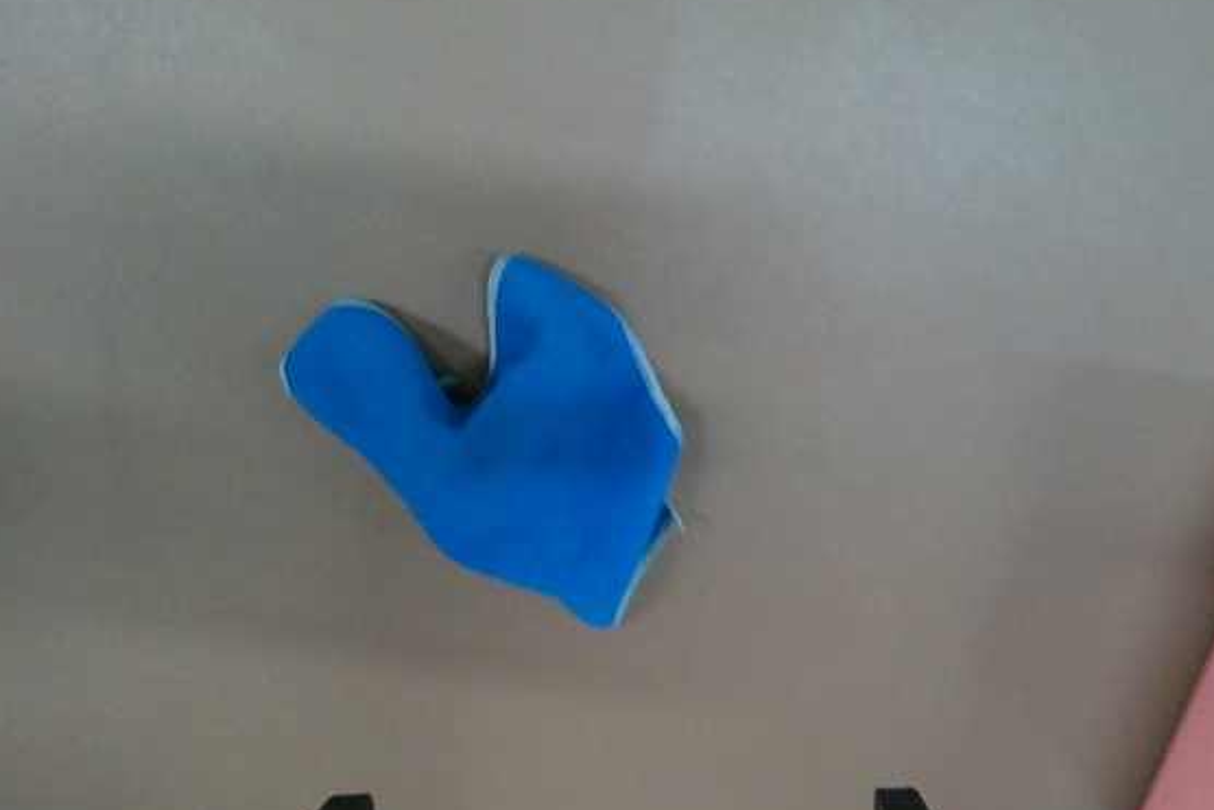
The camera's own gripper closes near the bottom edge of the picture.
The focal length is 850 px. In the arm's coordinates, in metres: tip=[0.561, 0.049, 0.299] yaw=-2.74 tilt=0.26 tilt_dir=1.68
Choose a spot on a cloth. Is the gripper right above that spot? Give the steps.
Cloth: at (507, 450)
Going straight down, the gripper lands at: (704, 403)
Error right in the image: about -0.099 m
Error up in the image: about -0.018 m
Image right, in the arm's axes = (cos(yaw), sin(yaw)) = (cos(-2.74), sin(-2.74)) = (-0.920, -0.391)
Image up, in the arm's axes = (-sin(yaw), cos(yaw)) = (0.391, -0.920)
Move = error right * image right + error up * image up = -0.099 * (-0.920, -0.391) + (-0.018) * (0.391, -0.920) = (0.084, 0.055) m
Goal = tip + move = (0.561, 0.049) + (0.084, 0.055) = (0.645, 0.104) m
Length of the move = sqrt(0.084^2 + 0.055^2) = 0.100 m
Lined up (within 0.02 m)? 0.100 >= 0.02, so no
